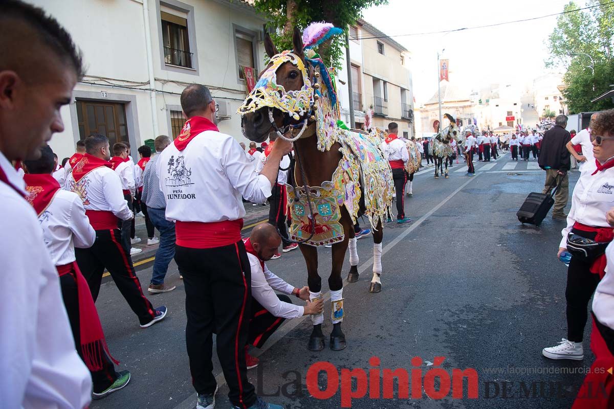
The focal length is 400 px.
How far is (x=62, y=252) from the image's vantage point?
112 inches

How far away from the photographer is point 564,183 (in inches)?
324

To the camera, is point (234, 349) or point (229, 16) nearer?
point (234, 349)

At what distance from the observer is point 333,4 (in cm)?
1269

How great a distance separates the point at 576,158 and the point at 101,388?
690cm

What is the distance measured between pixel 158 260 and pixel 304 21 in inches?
402

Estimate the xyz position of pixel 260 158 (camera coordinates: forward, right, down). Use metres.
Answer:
(9.27, -1.08, -1.07)

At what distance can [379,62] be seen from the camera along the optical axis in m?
31.0

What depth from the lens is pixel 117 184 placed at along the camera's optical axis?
4062 millimetres

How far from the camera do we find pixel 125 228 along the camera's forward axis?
19.8 ft

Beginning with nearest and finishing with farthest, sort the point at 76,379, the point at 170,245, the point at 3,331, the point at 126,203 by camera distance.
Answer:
the point at 3,331
the point at 76,379
the point at 126,203
the point at 170,245

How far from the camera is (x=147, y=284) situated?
5.77m

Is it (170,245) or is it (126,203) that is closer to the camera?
(126,203)

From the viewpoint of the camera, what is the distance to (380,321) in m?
3.98

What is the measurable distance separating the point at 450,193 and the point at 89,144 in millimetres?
10870

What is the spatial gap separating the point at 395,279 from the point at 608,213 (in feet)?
10.5

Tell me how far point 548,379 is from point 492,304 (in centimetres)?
137

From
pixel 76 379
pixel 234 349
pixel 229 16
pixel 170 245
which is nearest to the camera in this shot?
pixel 76 379

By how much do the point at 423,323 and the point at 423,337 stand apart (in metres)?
0.30

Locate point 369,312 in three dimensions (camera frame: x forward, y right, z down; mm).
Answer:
(4215, 654, 1138)

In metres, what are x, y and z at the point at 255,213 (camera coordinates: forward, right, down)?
(10.96, -1.42, 0.26)

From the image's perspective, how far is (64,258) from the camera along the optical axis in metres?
2.85

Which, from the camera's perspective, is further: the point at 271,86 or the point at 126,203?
the point at 126,203
